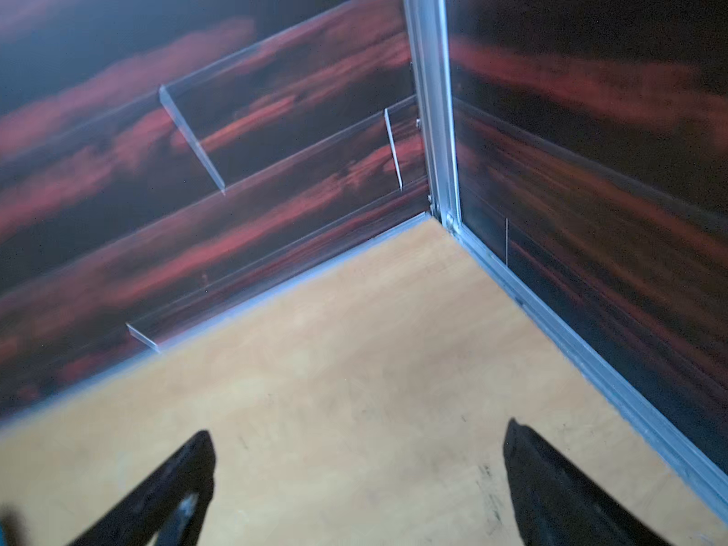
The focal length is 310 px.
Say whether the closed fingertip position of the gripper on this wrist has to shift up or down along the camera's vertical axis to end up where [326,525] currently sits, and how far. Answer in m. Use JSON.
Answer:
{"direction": "down", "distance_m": 0.149}

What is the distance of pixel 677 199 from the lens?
0.20m

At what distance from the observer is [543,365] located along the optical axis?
0.29 meters

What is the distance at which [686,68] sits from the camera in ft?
0.55

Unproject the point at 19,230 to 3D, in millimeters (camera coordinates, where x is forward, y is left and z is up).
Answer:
(341, 398, 46)

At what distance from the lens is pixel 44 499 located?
351 millimetres

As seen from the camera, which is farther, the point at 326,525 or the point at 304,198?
the point at 304,198

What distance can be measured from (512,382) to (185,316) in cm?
46.6

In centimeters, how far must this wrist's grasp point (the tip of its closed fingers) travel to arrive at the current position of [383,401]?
23.0

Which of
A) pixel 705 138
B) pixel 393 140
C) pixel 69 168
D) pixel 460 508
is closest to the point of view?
pixel 705 138

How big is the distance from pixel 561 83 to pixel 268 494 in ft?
1.36

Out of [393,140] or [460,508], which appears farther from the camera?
[393,140]

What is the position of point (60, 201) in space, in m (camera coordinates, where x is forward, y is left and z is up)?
(0.338, 0.346, 0.076)

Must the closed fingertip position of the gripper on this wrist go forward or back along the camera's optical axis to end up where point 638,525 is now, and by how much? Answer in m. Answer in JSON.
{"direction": "back", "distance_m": 0.031}

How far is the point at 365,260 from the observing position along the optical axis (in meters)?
0.46

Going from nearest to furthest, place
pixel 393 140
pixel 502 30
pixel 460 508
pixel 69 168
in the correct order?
pixel 460 508
pixel 502 30
pixel 69 168
pixel 393 140

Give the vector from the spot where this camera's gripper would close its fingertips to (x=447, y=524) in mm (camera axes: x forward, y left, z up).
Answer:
(142, -65, -130)

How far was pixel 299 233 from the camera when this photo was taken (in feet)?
1.53

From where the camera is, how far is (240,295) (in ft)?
1.60

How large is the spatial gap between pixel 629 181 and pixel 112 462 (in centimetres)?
57.6

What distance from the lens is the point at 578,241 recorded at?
29.5 cm

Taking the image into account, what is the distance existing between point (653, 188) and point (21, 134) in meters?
0.55

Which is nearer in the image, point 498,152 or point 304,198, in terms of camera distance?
point 498,152

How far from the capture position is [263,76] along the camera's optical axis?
33.5 cm

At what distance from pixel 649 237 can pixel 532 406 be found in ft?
0.50

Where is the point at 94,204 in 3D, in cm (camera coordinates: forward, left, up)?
(35.1, 31.8, 7.5)

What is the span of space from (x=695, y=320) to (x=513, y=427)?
0.23 metres
